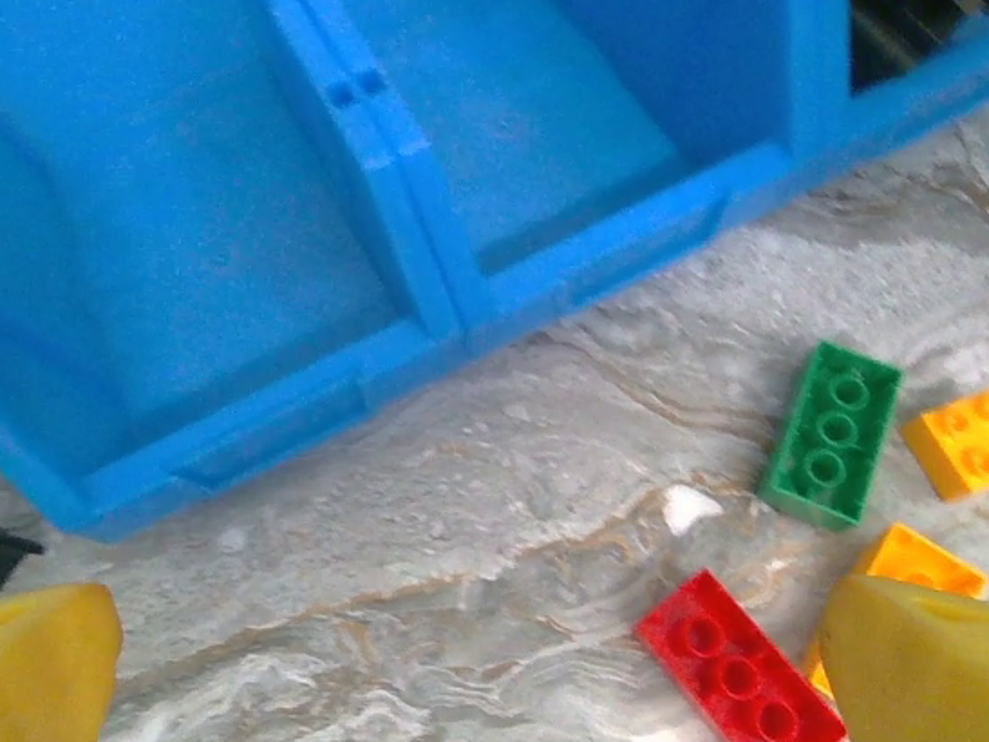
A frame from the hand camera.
To be in the horizontal centre of the wrist-camera image, the green brick at pixel column 836, row 435 would need to be nudged to the left.
The move from the red brick at pixel column 740, row 675 to the green brick at pixel column 836, row 435 in camera left/right, up/down and forward/back is 0.048 metres to the right, 0.076 metres up and 0.031 metres forward.
